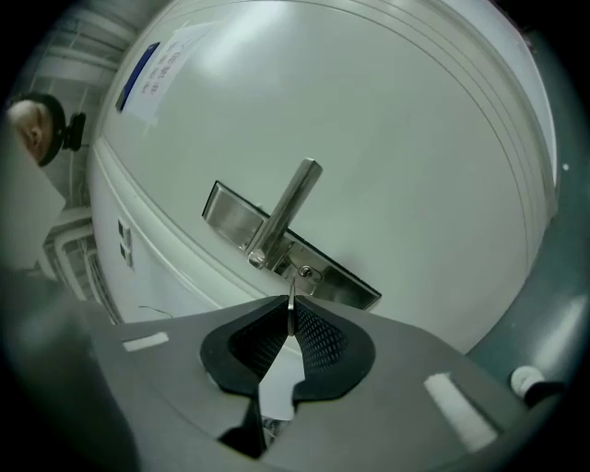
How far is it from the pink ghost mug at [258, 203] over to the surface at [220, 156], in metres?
not in view
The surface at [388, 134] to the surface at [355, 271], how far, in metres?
0.201
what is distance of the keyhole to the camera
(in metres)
0.201
